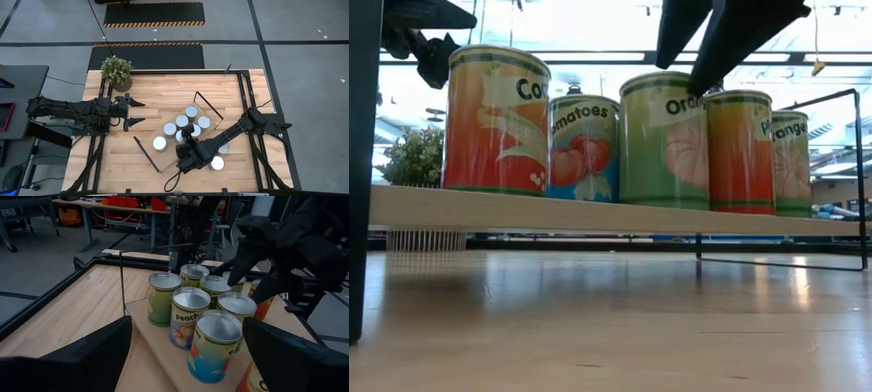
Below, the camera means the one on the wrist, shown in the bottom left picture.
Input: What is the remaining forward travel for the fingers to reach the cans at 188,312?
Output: 169 mm
